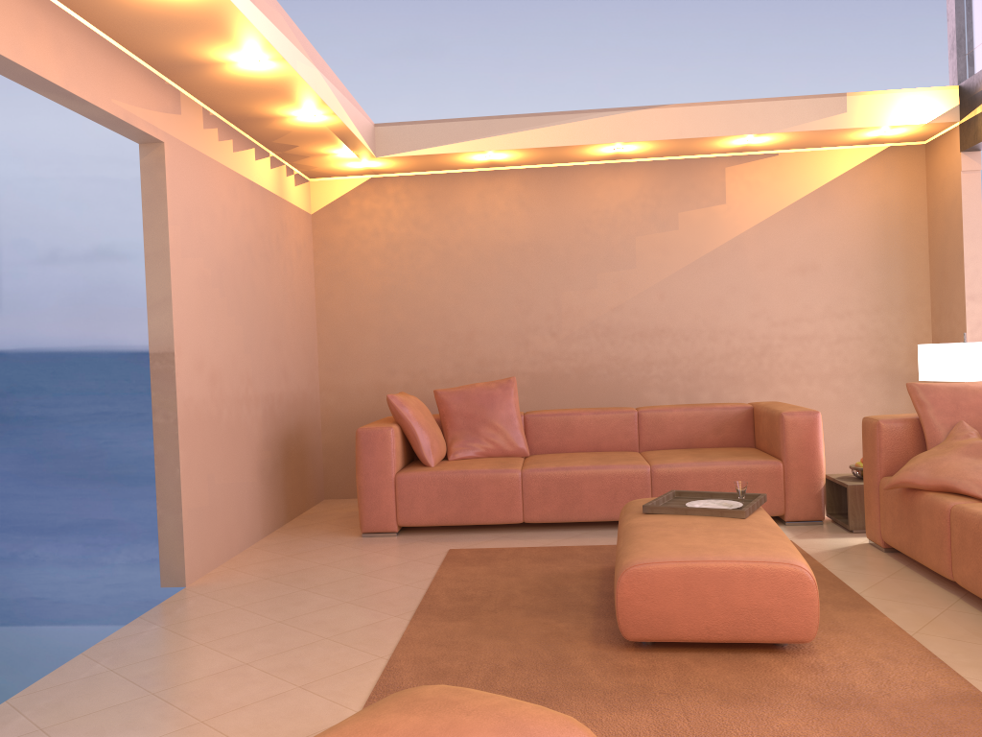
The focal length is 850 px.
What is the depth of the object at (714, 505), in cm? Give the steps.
Edge pixels: (686, 502), (743, 505)
Physical span ≈ 24.6 cm
Apparent span = √((743 - 686)² + (505 - 502)²) = 57 px
Depth = focal length × physical span / apparent span = 850 × 24.6 / 57 = 366.8 cm
